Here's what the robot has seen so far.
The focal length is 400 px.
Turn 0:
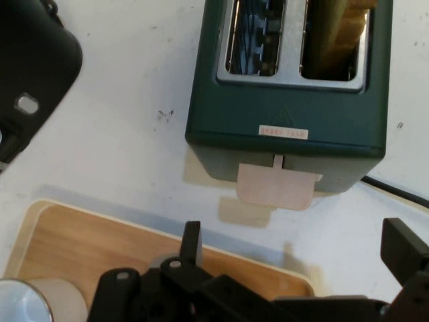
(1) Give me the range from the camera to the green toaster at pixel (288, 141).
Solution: 25.4 centimetres or so.
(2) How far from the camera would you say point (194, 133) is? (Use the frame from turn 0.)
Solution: The camera is 26.6 centimetres from point (194, 133).
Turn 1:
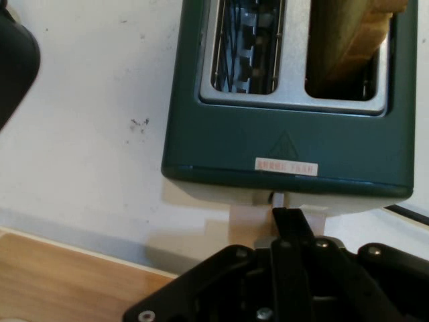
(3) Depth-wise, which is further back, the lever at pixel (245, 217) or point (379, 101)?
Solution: The lever at pixel (245, 217) is more distant.
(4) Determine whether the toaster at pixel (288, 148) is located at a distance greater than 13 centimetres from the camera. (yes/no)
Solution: Yes
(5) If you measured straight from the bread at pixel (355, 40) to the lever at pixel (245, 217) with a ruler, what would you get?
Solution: Roughly 19.5 centimetres in a straight line.
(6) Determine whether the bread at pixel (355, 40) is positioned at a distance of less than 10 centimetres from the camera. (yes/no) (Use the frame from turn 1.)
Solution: No
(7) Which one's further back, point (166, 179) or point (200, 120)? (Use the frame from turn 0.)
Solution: The farther one is point (166, 179).
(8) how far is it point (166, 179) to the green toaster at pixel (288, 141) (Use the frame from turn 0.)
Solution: roughly 20.0 centimetres
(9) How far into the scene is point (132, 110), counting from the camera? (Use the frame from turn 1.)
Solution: That's 38.6 centimetres.
